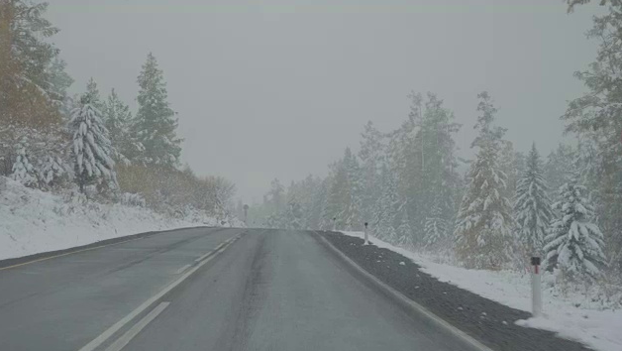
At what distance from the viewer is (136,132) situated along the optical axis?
156 feet

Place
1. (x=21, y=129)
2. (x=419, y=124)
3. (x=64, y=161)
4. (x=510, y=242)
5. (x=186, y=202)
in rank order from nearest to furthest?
(x=21, y=129)
(x=64, y=161)
(x=510, y=242)
(x=186, y=202)
(x=419, y=124)

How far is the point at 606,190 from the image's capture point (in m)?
18.6

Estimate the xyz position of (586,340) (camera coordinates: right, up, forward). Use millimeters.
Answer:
(3577, -2139, 6168)

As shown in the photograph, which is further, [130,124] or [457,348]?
[130,124]

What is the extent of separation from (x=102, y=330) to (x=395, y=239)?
5827cm

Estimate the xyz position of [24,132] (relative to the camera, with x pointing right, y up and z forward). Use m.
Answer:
(-11.90, 1.79, 19.73)

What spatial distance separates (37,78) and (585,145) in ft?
97.5

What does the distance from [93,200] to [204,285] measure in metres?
17.7

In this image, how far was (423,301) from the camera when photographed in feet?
27.6

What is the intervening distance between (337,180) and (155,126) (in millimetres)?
30849

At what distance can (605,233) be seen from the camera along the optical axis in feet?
65.5

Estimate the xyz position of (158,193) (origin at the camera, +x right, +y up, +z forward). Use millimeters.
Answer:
(-12036, -1452, 37656)

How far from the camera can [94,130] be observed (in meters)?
23.4

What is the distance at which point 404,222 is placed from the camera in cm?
6244

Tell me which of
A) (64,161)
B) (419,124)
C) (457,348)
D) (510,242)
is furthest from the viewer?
(419,124)

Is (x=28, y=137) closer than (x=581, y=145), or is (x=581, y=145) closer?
(x=28, y=137)

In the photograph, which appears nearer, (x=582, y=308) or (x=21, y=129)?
(x=582, y=308)

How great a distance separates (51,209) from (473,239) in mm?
23601

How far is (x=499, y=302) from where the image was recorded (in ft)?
28.8

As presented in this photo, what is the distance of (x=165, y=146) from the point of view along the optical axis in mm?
47250

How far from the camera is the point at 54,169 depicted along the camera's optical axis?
877 inches

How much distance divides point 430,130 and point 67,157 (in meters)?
50.7
